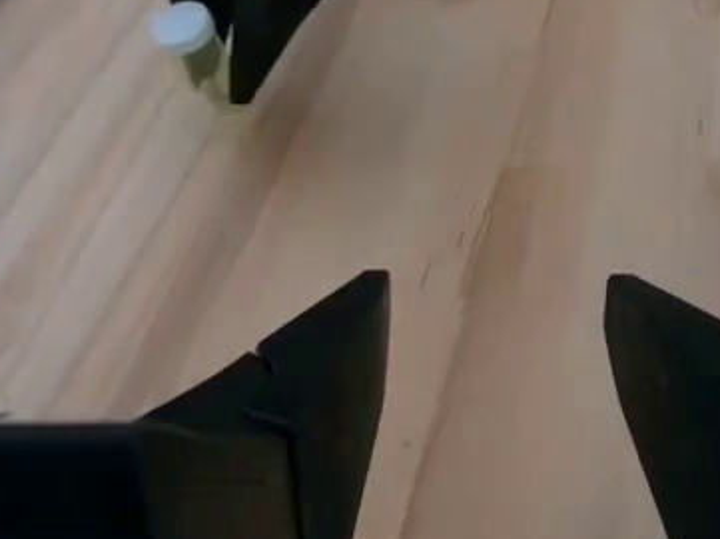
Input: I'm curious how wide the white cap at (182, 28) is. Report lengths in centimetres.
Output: Approx. 2.6 centimetres.
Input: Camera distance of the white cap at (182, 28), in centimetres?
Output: Approx. 27.2 centimetres.
